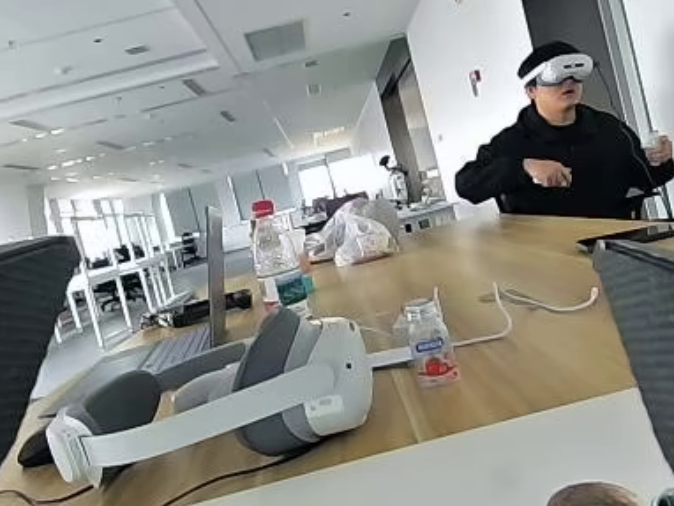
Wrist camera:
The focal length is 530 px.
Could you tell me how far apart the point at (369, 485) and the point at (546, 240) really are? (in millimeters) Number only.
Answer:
860
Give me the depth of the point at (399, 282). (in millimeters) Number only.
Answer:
1034
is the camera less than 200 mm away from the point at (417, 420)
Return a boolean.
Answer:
false
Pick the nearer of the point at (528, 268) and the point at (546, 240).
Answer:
point at (528, 268)
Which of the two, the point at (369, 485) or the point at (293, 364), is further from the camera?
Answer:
point at (293, 364)
